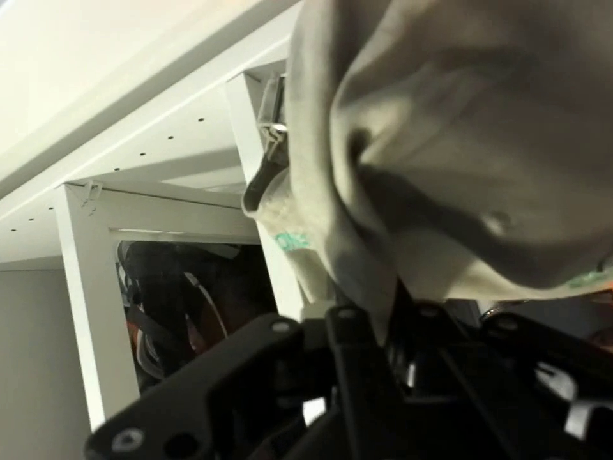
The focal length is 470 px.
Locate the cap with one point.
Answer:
(490, 140)

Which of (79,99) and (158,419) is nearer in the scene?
(158,419)

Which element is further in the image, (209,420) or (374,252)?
(374,252)

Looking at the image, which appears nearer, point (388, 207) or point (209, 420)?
point (209, 420)

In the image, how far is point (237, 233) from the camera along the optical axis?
0.566m

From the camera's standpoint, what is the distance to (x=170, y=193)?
1.539ft

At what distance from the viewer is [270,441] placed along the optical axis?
11.3 centimetres

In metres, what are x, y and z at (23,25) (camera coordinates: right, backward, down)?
(-0.156, -0.250, -0.113)

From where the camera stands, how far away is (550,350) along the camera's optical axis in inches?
4.35

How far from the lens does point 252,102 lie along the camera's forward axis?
0.293 metres

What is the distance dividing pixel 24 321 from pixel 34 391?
0.089m

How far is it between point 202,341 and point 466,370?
43.0cm

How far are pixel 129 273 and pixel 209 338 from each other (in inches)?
4.43

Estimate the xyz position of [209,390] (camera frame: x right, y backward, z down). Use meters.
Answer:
(-0.020, -0.093, 0.032)

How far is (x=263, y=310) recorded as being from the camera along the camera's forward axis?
0.576 metres

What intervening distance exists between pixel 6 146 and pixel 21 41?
137mm

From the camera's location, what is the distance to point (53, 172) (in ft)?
1.238

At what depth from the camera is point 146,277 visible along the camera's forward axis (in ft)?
1.519
